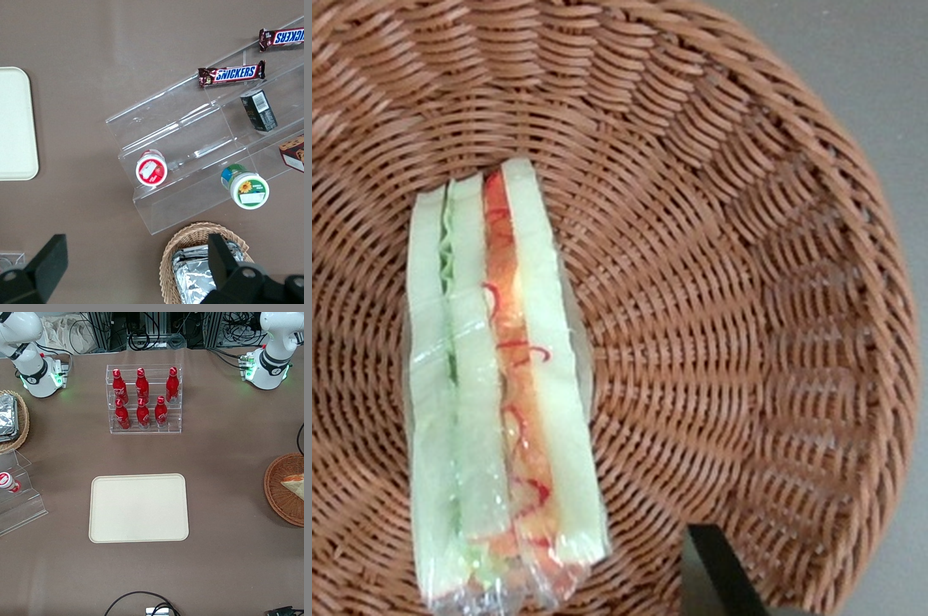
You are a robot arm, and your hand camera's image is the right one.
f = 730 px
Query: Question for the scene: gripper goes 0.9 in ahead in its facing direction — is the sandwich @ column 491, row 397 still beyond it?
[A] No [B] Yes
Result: [B]
